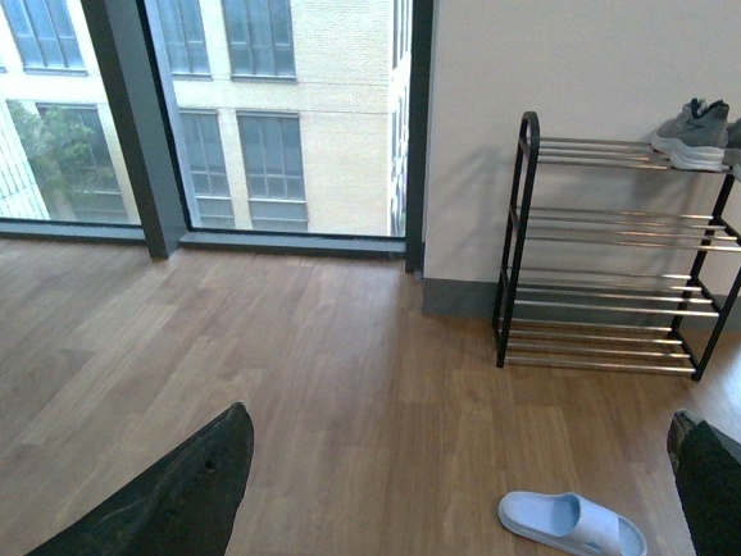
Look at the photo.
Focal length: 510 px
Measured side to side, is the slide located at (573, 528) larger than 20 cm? No.
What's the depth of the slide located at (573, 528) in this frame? Around 74.7 cm.
